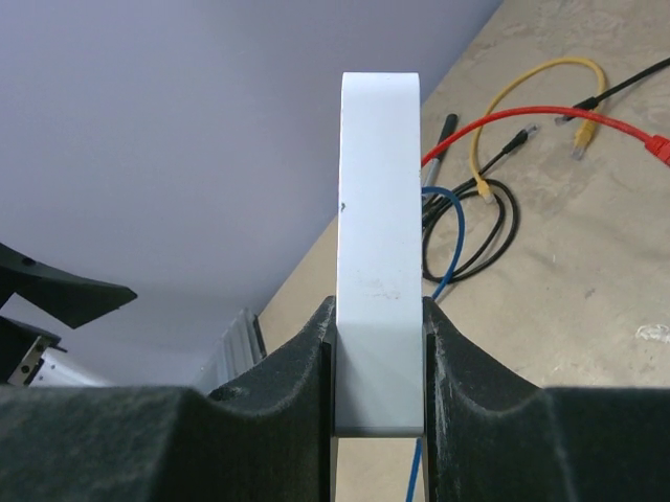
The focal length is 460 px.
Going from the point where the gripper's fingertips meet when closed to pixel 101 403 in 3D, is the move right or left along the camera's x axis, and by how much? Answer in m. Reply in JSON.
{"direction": "left", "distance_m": 0.033}

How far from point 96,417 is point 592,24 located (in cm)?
65.4

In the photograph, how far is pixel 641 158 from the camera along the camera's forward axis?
38.3 cm

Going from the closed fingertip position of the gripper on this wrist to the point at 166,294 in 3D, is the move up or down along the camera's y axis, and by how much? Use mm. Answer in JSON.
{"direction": "down", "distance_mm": 48}

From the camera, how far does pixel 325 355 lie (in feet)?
0.39

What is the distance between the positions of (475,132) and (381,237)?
520 mm

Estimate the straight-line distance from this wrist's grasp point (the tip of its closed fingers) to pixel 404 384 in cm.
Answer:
3.5

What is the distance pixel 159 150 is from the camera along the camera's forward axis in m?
0.72

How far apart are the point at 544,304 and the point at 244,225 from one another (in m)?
0.55

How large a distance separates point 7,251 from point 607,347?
1.512 feet

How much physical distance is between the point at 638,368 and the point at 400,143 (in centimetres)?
29.1

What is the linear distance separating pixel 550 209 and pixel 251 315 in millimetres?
595

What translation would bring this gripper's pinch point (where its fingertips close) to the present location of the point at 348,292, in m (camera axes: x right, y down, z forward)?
(-0.011, -0.017, -0.028)

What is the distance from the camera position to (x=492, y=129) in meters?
0.57

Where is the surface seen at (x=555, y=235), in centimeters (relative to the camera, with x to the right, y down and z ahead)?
(21.2, -1.5, 41.7)

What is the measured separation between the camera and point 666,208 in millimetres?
343

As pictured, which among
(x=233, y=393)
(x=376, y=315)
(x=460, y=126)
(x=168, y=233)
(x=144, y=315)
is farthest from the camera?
(x=144, y=315)

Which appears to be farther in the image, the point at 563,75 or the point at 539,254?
the point at 563,75

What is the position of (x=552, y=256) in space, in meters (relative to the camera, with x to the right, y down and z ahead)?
(0.205, 0.005, 0.408)

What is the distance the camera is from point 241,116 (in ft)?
2.39

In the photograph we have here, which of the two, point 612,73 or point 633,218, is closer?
point 633,218

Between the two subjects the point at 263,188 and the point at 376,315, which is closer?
the point at 376,315

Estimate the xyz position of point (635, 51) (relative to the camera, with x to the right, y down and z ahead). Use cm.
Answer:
(31.7, -21.1, 44.6)

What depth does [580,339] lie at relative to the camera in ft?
1.15

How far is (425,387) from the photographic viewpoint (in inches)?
4.48

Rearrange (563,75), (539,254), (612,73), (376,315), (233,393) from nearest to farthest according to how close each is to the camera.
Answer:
(233,393) → (376,315) → (539,254) → (612,73) → (563,75)

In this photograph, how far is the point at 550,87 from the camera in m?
0.52
